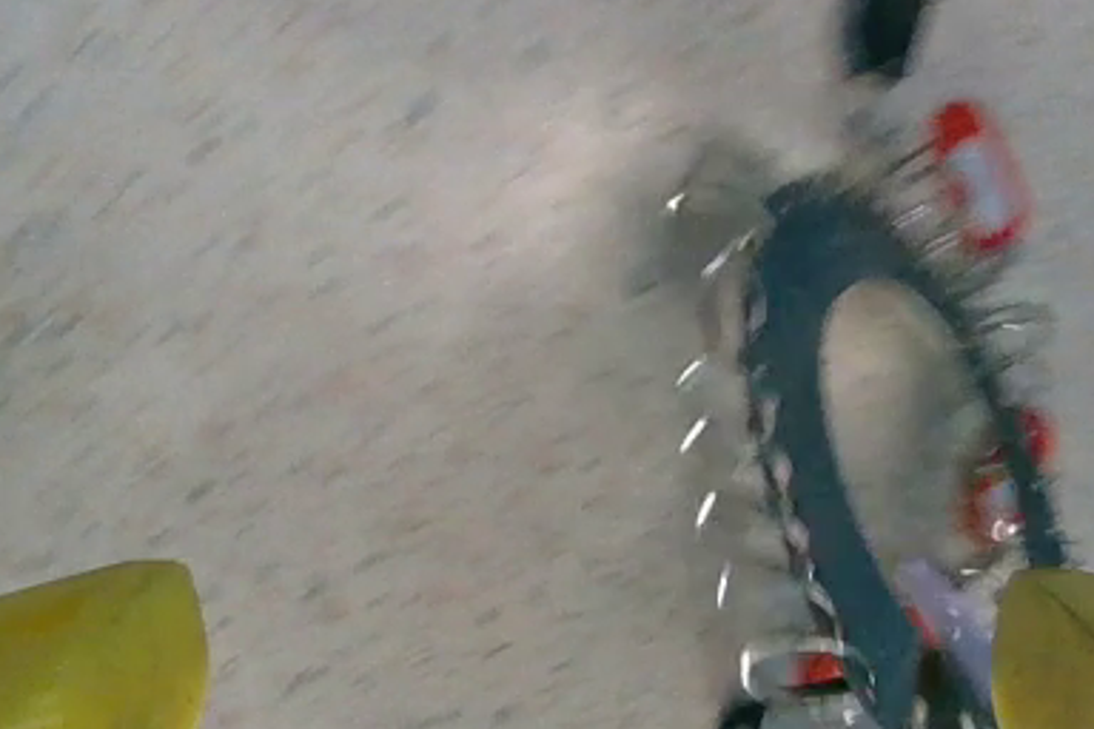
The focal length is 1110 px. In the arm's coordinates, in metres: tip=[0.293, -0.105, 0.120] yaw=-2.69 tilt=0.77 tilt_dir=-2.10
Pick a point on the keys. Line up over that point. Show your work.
Keys: pixel (895, 474)
Where the gripper would land: (170, 386)
Gap right in the image ~ 0.189 m
Gap up in the image ~ -0.050 m
Image right, in the arm's axes = (cos(yaw), sin(yaw)) = (cos(-2.69), sin(-2.69)) = (-0.900, -0.436)
Image up, in the arm's axes = (-sin(yaw), cos(yaw)) = (0.436, -0.900)
Move = gap right * image right + gap up * image up = 0.189 * (-0.900, -0.436) + (-0.050) * (0.436, -0.900) = (-0.192, -0.037) m
New position = tip + move = (0.293, -0.105) + (-0.192, -0.037) = (0.101, -0.142) m
Distance to move = sqrt((-0.192)**2 + (-0.037)**2) = 0.196 m
Lined up to begin with (within 0.02 m)? 0.196 >= 0.02, so no
